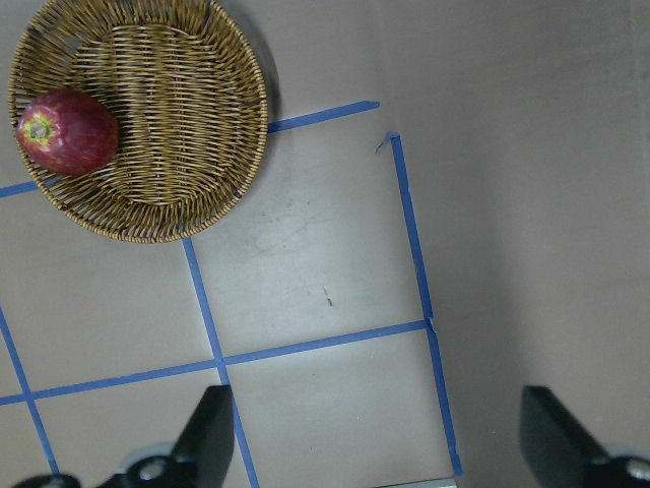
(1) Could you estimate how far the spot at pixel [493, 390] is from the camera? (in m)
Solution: About 0.526 metres.
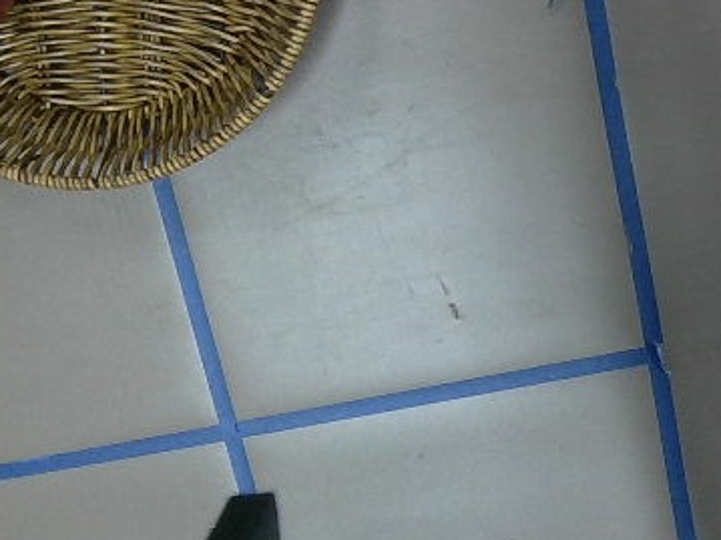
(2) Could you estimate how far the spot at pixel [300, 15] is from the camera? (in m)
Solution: About 0.429 metres.
